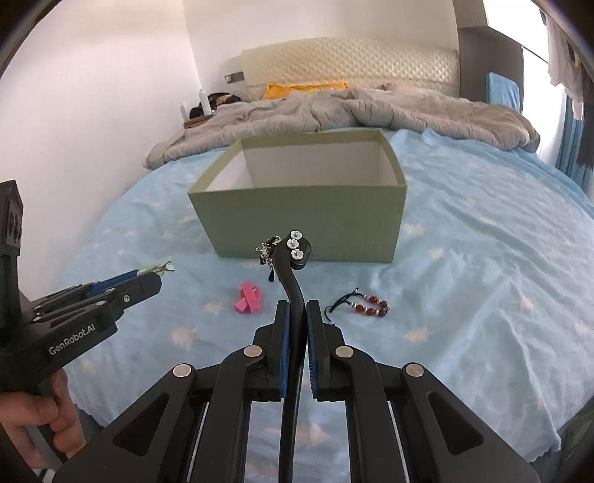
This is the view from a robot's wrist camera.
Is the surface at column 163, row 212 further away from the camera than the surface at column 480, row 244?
Yes.

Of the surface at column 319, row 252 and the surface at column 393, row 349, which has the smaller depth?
surface at column 393, row 349

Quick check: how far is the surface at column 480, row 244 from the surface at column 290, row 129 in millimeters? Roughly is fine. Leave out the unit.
616

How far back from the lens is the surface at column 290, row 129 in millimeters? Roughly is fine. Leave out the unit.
654

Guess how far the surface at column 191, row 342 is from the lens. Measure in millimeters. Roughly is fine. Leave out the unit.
211

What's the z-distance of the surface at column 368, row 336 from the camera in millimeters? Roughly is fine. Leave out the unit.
198

